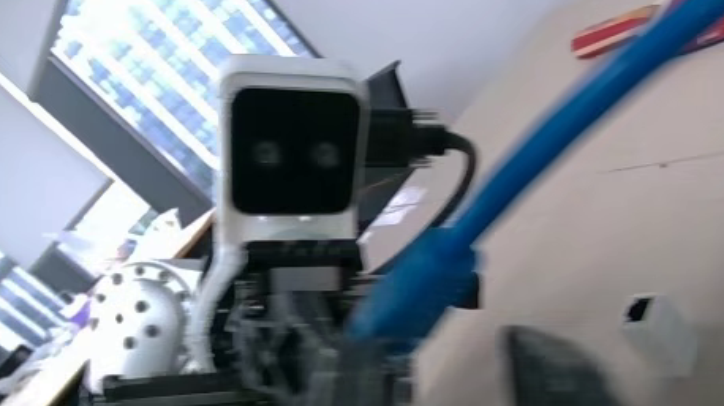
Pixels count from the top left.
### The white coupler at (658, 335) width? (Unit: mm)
For the white coupler at (658, 335), the width is 23 millimetres.

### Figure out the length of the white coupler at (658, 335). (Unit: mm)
The physical length of the white coupler at (658, 335) comes to roughly 36 millimetres.

